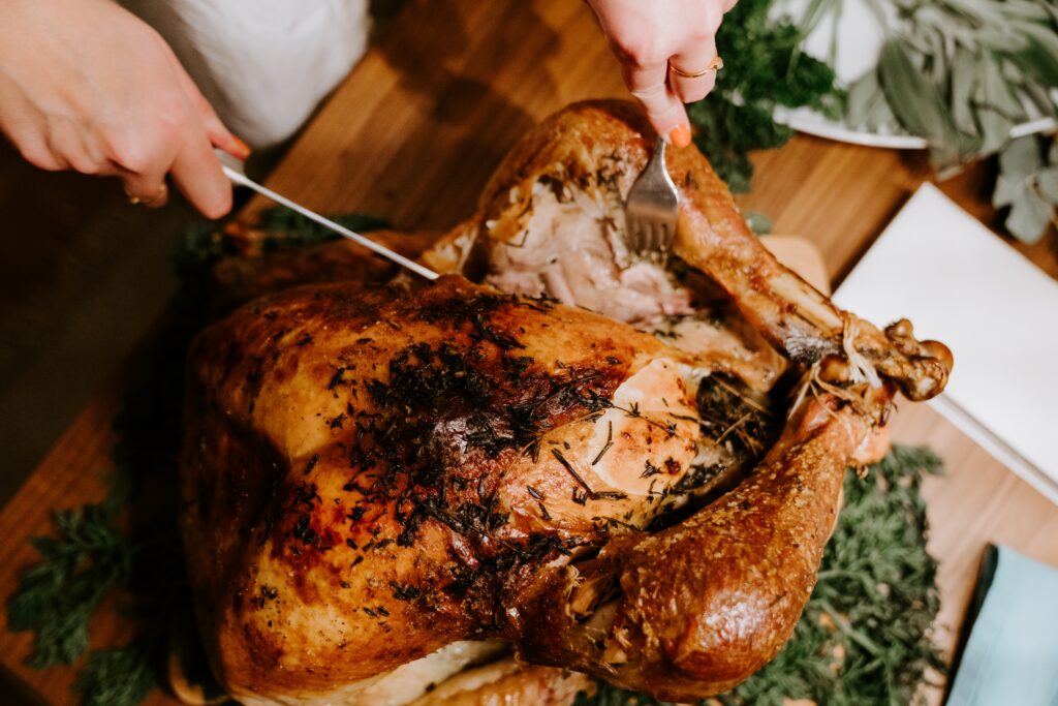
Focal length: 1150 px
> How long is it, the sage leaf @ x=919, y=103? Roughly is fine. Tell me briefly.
Approximately 0.08 m.
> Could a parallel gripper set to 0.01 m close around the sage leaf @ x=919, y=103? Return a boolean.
False
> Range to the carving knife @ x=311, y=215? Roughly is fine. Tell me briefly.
About 0.53 m from the camera.
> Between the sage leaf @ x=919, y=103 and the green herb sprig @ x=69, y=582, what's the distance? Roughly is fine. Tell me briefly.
They're about 0.52 m apart.
